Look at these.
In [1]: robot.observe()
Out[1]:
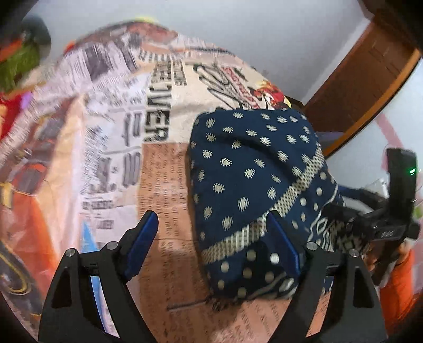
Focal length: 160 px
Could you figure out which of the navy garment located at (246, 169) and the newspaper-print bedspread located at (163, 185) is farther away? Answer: the newspaper-print bedspread
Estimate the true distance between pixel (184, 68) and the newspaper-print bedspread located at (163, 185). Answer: 28.5 cm
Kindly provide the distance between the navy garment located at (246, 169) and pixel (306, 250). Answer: 10.7 cm
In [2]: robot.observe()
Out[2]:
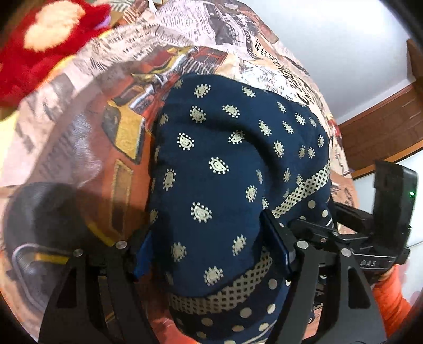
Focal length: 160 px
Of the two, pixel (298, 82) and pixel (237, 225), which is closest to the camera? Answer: pixel (237, 225)
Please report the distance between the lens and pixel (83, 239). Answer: 6.8 cm
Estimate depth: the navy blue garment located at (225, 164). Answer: 9.2 cm
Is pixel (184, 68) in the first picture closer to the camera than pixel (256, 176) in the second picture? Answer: no
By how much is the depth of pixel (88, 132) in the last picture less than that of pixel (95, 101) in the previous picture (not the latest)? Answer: 14.4 cm
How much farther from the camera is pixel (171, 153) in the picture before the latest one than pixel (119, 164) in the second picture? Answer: 15.1 cm
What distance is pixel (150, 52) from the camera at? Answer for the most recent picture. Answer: 16.4 cm
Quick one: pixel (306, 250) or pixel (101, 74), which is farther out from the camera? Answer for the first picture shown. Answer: pixel (101, 74)
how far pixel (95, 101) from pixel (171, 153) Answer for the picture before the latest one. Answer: 18.6 cm
